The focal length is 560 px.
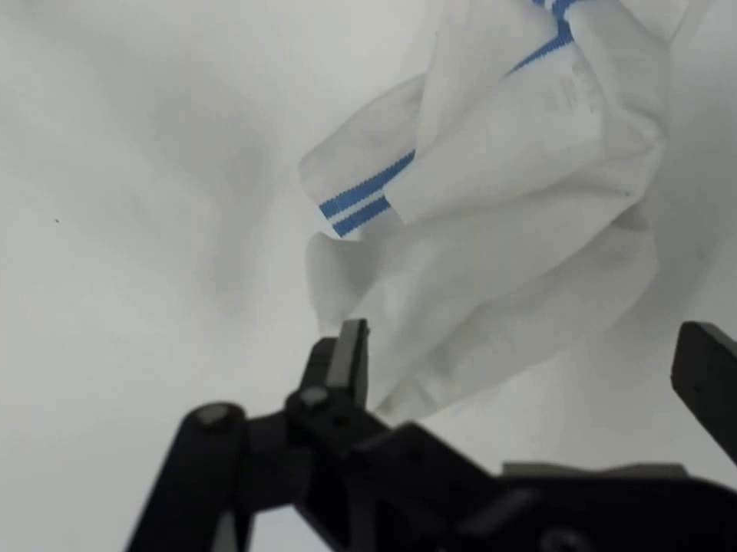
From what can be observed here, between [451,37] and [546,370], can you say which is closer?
[451,37]

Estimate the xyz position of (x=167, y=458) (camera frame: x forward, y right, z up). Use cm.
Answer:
(10.1, -3.5, -3.2)

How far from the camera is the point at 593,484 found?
0.304 feet

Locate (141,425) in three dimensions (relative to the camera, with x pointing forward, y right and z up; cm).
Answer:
(42.6, -16.4, -10.9)

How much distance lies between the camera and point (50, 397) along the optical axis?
435 millimetres

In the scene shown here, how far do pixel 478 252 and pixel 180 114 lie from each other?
223 millimetres

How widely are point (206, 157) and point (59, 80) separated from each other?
104 mm

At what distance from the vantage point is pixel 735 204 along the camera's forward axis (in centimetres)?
30.9

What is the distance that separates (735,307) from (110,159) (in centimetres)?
40.1

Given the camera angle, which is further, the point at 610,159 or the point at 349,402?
the point at 610,159

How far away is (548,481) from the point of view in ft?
0.311

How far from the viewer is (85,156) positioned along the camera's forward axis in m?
0.382

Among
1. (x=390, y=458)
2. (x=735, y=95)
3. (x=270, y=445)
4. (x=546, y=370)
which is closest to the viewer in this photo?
(x=390, y=458)

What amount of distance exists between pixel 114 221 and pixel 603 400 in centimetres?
34.2

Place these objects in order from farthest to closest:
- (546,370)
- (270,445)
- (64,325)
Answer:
(64,325)
(546,370)
(270,445)

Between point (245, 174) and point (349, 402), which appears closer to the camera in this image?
point (349, 402)

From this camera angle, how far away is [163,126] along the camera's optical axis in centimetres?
36.7

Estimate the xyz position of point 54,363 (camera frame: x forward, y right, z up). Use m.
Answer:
(0.426, -0.225, -0.063)

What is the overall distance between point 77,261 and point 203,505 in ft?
1.179

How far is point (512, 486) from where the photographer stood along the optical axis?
92 mm

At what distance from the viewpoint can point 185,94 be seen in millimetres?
358

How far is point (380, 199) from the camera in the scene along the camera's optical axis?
337mm

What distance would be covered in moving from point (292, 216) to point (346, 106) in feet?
0.252
